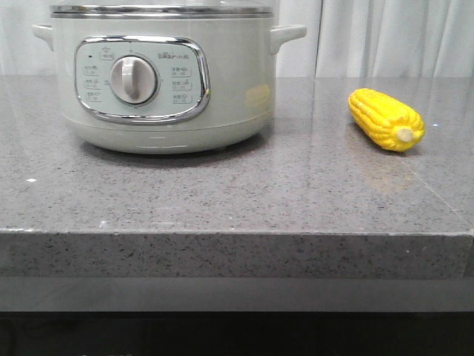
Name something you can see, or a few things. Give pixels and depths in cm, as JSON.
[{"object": "yellow corn cob", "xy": [389, 123], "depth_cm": 36.6}, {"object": "white pleated curtain", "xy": [342, 38], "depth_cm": 81.3}, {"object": "pale green electric cooking pot", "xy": [129, 85], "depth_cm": 29.7}]
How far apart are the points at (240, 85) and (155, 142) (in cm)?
9.6
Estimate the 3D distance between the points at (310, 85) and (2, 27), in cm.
69.5
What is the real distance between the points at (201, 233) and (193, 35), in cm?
17.0
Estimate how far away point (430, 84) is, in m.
0.841
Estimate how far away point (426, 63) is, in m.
0.847
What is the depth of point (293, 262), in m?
0.260
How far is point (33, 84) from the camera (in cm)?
85.0
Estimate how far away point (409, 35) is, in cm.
80.0
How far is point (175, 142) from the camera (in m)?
0.339
